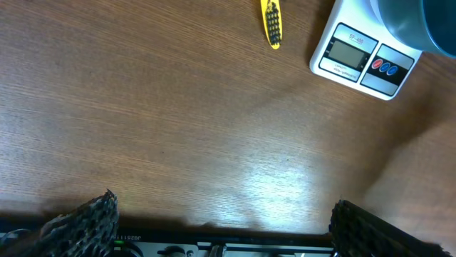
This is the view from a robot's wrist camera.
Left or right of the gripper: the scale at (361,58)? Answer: right
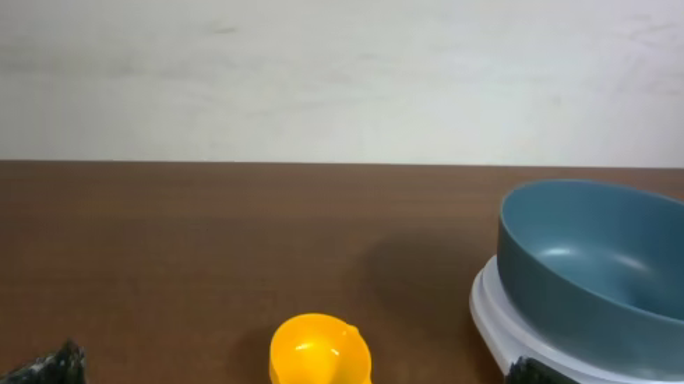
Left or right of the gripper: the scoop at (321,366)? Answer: right
